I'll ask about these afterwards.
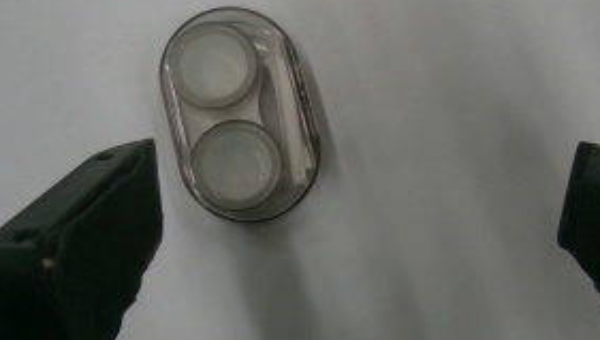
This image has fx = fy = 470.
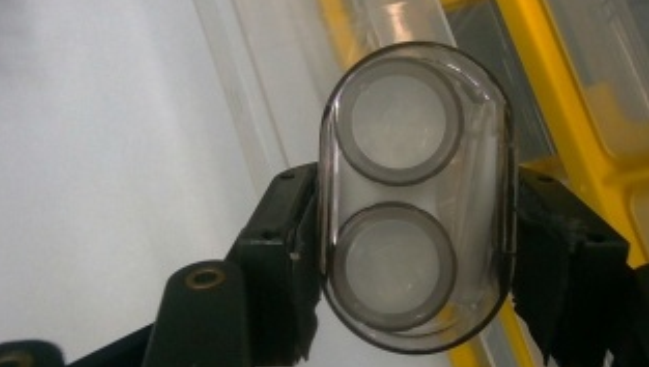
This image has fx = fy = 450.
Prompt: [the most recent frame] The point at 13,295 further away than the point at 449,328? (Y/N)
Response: Y

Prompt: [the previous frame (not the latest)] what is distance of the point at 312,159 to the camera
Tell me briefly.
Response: Roughly 13.5 centimetres from the viewpoint.

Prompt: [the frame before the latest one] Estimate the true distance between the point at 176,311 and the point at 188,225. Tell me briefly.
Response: roughly 2.6 centimetres

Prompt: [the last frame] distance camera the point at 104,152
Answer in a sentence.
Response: The point at 104,152 sits about 33.0 centimetres away.

